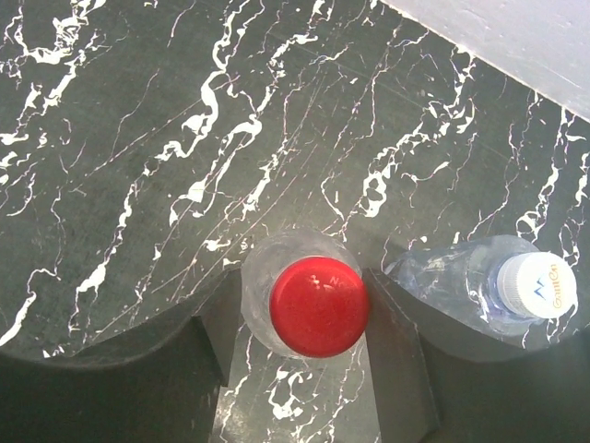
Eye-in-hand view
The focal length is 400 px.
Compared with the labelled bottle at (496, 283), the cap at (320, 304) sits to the left in the photo.
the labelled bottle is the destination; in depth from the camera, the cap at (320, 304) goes farther
